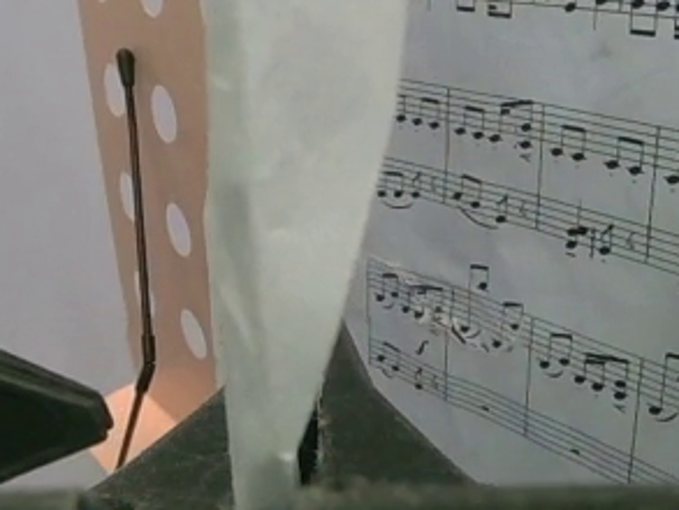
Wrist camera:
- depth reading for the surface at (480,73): 171 millimeters
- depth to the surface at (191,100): 287 millimeters
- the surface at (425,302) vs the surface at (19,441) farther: The surface at (19,441)
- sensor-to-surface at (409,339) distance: 206 millimeters
